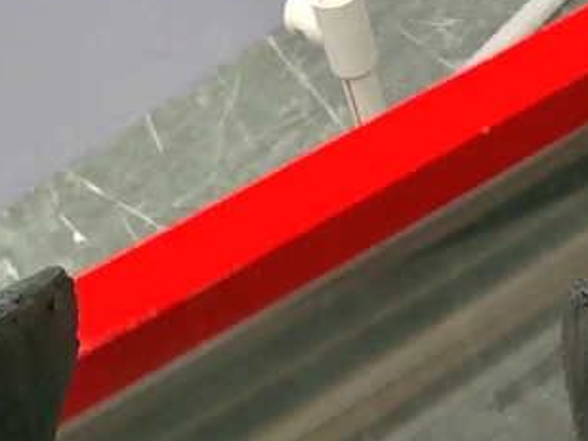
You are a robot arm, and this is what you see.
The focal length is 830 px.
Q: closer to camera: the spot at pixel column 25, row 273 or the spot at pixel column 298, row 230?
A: The spot at pixel column 298, row 230
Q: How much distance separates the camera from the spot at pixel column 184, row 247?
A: About 18.5 cm
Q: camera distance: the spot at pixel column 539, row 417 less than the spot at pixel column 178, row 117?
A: Yes
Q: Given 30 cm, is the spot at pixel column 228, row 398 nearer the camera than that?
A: Yes
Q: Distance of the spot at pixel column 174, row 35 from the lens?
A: About 78.0 cm
